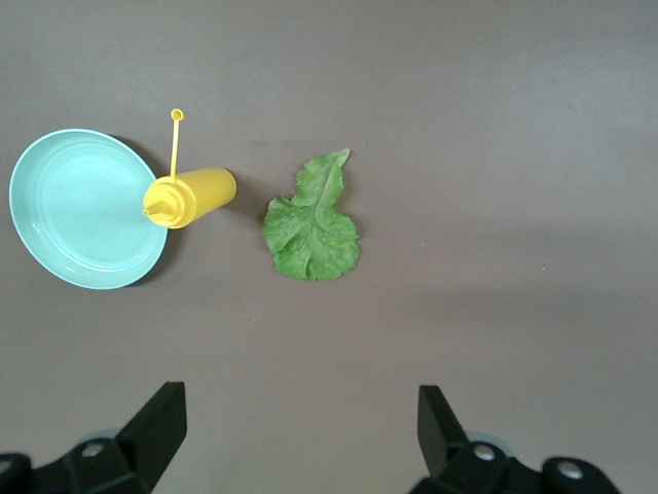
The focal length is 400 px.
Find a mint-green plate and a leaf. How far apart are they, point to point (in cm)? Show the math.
Mint-green plate: pixel (78, 184), depth: about 49.6 cm
Leaf: pixel (312, 239), depth: about 49.6 cm
Gap across the image: about 30.2 cm
Depth gap = 49.6 - 49.6 = 0.0 cm
Straight-line distance = sqrt(gap across the image^2 + depth gap^2) = sqrt(30.2^2 + 0.0^2) = 30.2 cm
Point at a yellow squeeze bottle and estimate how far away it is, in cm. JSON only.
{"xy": [177, 200], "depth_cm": 34.8}
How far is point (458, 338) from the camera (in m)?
0.530
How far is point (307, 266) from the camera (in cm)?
50.7
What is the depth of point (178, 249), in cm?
51.8
